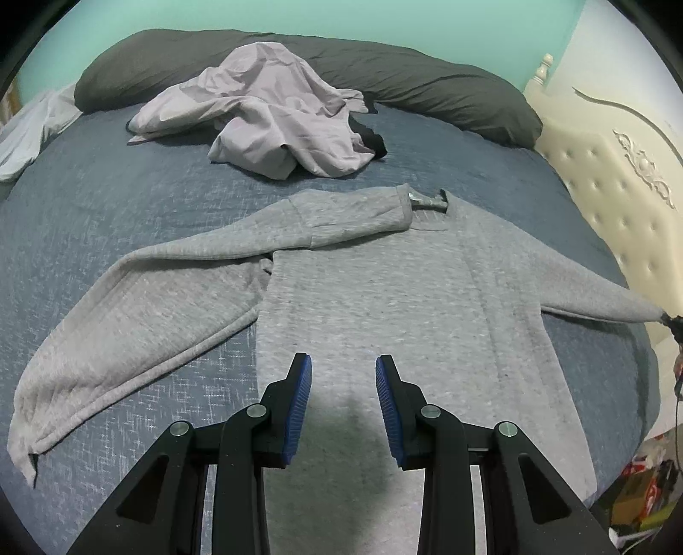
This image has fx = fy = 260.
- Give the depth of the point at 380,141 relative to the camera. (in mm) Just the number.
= 433
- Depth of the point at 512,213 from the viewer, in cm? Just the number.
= 52.1
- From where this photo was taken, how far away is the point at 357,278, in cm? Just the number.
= 30.1
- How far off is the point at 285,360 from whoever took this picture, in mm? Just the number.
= 229
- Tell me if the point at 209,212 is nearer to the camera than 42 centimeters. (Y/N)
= Y.
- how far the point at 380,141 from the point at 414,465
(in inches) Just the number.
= 19.6
